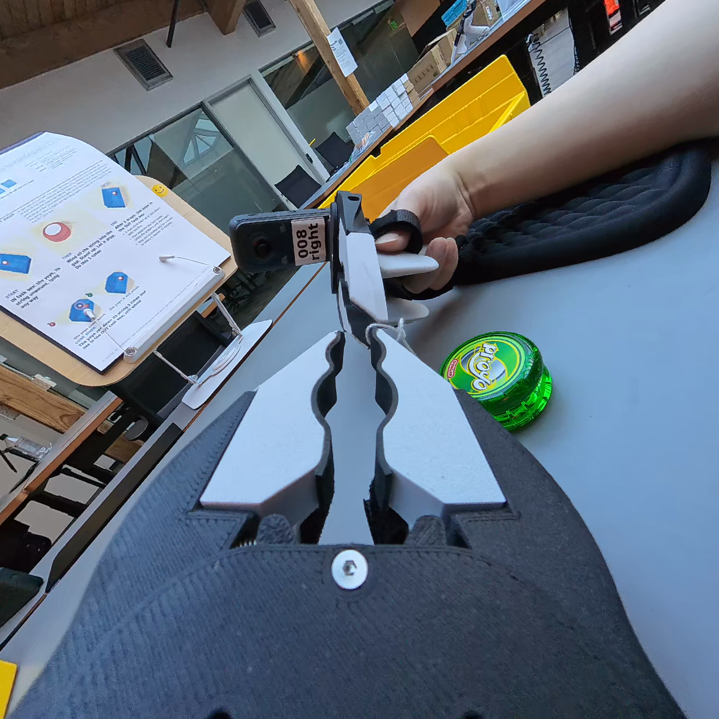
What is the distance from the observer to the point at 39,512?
271.1 centimetres

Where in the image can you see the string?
(402, 340)

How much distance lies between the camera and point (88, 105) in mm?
3261

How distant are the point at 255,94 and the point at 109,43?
5.829 feet

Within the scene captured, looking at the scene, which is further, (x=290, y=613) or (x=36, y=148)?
(x=36, y=148)

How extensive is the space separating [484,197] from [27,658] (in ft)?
2.114

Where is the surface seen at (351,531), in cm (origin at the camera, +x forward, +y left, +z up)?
(18.3, 0.5, -10.5)

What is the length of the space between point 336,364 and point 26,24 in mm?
5258

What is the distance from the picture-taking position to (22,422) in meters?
2.786

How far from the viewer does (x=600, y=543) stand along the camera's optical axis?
113mm

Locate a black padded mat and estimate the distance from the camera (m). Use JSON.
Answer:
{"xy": [583, 225], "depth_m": 0.207}

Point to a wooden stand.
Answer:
(154, 363)

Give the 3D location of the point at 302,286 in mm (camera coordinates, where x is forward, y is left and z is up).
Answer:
(677, 128, 163)

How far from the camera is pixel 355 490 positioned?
0.663 feet

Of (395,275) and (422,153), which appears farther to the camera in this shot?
(422,153)

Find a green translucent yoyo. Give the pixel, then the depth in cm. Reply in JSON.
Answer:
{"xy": [501, 379], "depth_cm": 15.0}

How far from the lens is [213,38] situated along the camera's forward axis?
411.9cm

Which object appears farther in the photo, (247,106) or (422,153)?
(247,106)

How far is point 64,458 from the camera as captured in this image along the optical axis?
132.1 cm

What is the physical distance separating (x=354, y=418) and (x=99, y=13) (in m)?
5.644

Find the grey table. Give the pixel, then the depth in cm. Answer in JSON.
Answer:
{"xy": [603, 486], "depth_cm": 12.4}

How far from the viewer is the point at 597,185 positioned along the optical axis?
8.89 inches
